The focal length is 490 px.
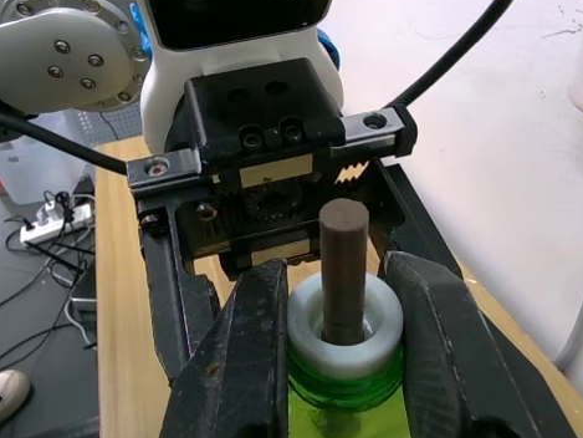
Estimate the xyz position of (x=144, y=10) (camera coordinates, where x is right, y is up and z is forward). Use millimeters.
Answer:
(-35, 50, 117)

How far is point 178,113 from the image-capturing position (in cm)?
14.5

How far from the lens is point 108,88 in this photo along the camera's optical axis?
208 millimetres

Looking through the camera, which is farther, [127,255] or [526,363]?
[127,255]

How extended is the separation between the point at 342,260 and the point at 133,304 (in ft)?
1.185

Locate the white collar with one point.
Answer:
[347,361]

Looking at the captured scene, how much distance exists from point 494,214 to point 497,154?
0.162ft

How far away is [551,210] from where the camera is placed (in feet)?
1.016

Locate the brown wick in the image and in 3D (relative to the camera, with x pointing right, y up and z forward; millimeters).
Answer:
(342, 265), at (8, -7, 76)

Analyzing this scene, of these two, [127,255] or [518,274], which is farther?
[127,255]

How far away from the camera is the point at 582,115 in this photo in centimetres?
26.7

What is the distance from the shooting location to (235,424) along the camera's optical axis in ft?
0.197

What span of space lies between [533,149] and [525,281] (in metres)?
0.101

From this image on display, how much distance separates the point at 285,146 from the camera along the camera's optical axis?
12.5 cm

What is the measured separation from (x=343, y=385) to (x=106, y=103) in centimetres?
18.3

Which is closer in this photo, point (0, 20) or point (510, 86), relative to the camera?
point (0, 20)

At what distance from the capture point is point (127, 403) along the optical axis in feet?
1.091

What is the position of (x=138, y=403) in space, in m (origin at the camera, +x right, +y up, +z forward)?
(-0.104, -0.125, 0.331)

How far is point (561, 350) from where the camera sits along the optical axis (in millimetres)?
332
